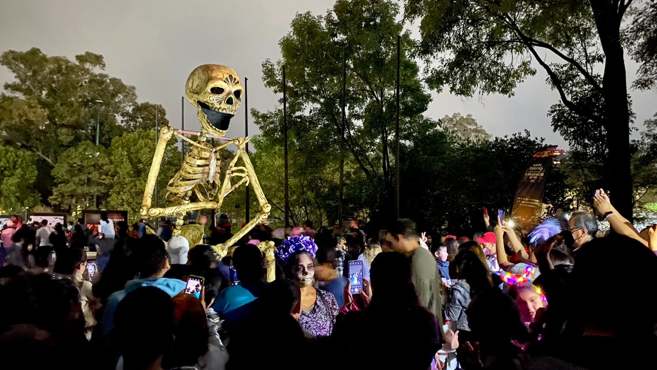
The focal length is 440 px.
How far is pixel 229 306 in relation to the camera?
3.27m

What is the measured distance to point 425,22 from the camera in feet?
53.2

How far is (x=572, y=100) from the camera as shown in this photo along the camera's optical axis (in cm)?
1591

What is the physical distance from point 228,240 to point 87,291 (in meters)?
3.92

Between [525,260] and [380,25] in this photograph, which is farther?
[380,25]

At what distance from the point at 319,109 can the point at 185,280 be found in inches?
781

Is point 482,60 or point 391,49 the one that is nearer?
point 482,60

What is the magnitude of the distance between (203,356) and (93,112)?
43.0 m

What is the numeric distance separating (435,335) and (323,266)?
228cm

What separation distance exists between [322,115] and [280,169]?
5941 mm

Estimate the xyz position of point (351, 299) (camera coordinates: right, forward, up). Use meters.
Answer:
(0.20, 3.94, -1.01)

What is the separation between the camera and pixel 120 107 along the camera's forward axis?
42062mm

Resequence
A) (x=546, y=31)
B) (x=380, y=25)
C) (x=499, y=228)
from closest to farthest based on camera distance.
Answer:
(x=499, y=228) → (x=546, y=31) → (x=380, y=25)

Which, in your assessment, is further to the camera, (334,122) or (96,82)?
(96,82)

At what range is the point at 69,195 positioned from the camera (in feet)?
112

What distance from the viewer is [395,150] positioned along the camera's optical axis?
15.7 metres

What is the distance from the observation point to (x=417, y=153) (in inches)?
807

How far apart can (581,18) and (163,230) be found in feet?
46.8

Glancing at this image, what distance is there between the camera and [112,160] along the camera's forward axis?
33.7 meters

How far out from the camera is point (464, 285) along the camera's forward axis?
177 inches

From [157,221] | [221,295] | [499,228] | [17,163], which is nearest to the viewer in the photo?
[221,295]

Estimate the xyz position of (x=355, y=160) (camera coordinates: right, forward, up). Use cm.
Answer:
(157, 2592, 142)

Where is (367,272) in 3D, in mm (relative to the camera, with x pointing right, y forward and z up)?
(575, 6516, -1274)
